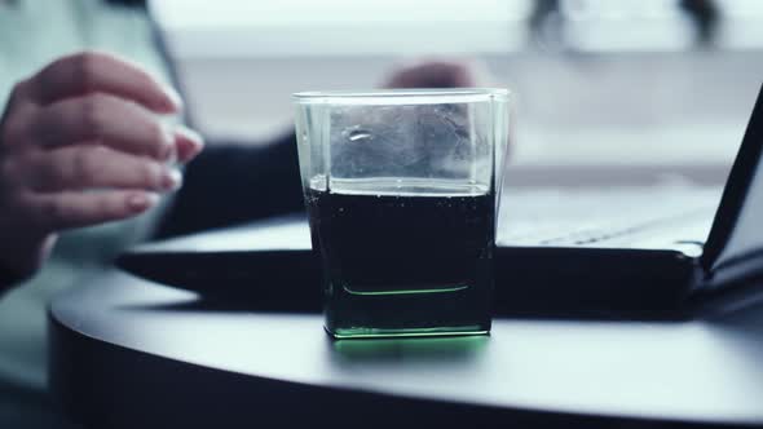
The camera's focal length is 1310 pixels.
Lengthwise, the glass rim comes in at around 3.2 inches.
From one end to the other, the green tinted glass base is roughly 2.4 inches.
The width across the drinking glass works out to 3.7 inches.
